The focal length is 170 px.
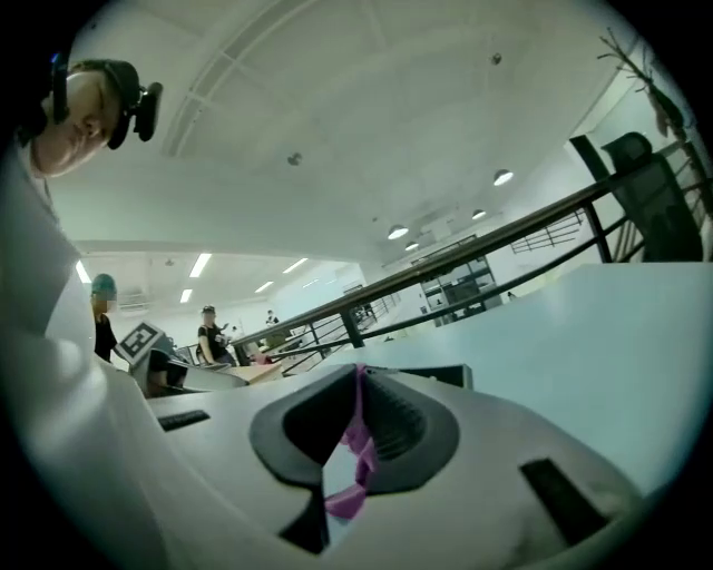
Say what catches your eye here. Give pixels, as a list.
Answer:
- cloth [358,445]

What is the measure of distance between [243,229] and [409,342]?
107.71 inches

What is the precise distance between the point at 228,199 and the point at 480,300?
10.384 ft

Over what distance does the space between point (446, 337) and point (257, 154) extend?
3.188m

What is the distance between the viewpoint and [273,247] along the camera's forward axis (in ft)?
8.761

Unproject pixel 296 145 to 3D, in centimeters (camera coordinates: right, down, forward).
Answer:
(-95.8, -216.4, 214.8)

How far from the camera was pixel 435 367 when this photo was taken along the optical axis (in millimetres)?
181

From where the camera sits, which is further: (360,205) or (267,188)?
(360,205)

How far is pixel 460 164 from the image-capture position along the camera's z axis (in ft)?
10.904

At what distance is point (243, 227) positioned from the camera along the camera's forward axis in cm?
223.0

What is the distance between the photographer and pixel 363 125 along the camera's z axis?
2.185m

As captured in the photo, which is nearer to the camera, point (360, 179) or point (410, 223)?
point (360, 179)

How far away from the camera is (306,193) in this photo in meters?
3.133

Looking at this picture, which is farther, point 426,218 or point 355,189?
point 426,218

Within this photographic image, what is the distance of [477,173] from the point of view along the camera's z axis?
11.869 ft

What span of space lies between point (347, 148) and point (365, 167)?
643mm

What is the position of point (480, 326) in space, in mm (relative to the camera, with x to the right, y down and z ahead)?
(381, 140, 444)

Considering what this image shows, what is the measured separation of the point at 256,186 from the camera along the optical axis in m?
2.441
